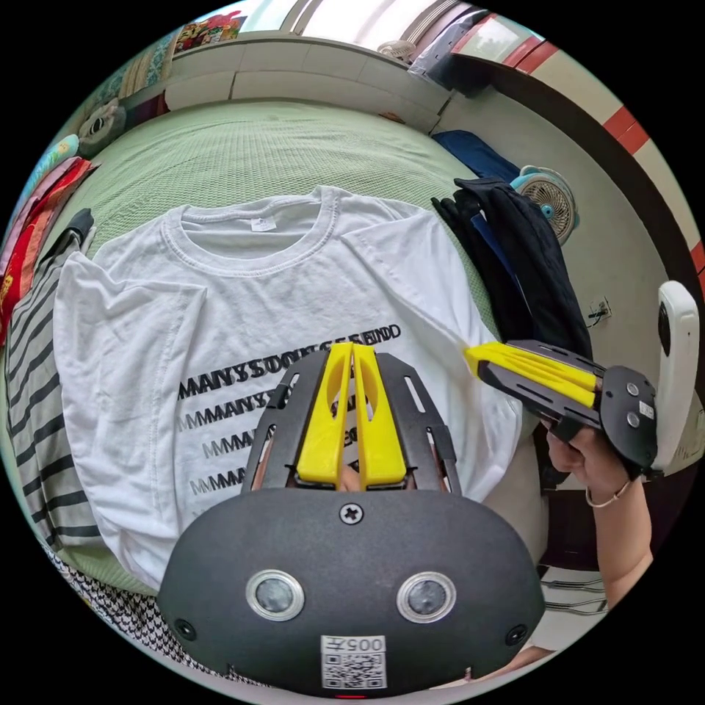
(1) How far away from the viewer does the spot at pixel <400, 504> sit? Spell it out.
Solution: Five centimetres
(2) How far away from the viewer does the spot at pixel <495, 239> sit? Spell it out.
Solution: Twenty-four centimetres
(3) How far away from the viewer does the spot at pixel <251, 393> sit? Spell it out.
Solution: Fifteen centimetres
(4) How far away from the viewer does the spot at pixel <305, 333> sit? Spell it out.
Solution: Eighteen centimetres
(5) How far away from the viewer does the spot at pixel <214, 359> sit? Spell it out.
Solution: Fifteen centimetres
(6) How far away from the viewer does the spot at pixel <443, 310> sit? Spell it out.
Solution: Twenty-three centimetres
(7) Can you estimate how far the spot at pixel <495, 239> is from the spot at pixel <305, 333>? Spell it out.
Solution: Thirty centimetres
(8) distance from the spot at pixel <214, 359> to the spot at pixel <400, 504>? Spell it out.
Solution: Seventeen centimetres
